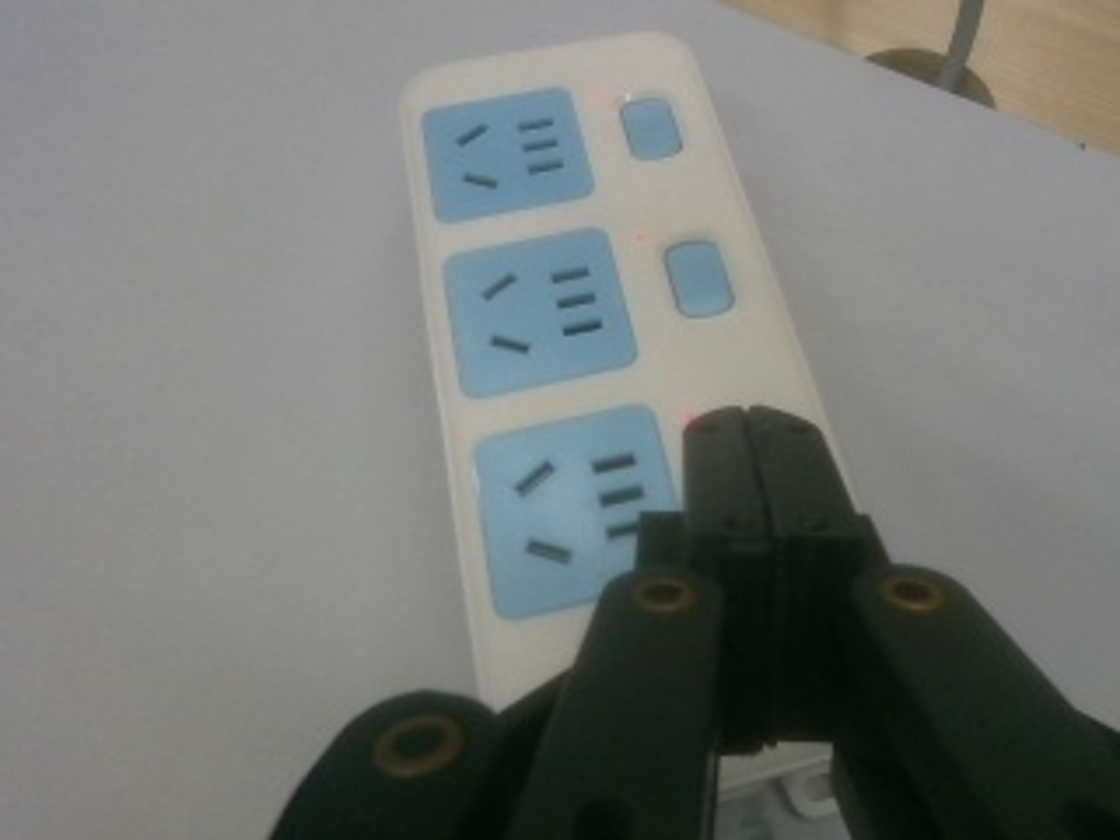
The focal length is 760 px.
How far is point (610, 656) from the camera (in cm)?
6.4
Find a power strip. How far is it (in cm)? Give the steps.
Location: (610, 327)
Edges: (439, 388), (795, 337)
Size in the image = √((795 - 439)² + (388 - 337)²) = 360 px
Real size ≈ 7.0 cm
Distance = focal length · real size / size in the image = 760 · 7.0 / 360 = 14.8 cm
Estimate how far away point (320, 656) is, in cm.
15.2
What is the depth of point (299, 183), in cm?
20.1
